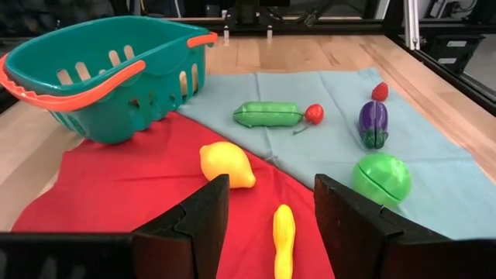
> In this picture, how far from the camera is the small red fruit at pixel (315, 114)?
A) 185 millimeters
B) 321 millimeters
B
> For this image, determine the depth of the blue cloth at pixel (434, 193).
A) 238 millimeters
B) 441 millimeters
A
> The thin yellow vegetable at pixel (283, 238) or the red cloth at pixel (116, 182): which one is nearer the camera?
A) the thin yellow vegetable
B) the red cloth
A
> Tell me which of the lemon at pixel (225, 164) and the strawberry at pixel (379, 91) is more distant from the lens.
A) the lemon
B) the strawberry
B
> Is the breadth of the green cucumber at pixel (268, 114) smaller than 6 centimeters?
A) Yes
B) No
A
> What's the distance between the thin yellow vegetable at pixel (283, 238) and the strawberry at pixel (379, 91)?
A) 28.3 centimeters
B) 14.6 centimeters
A
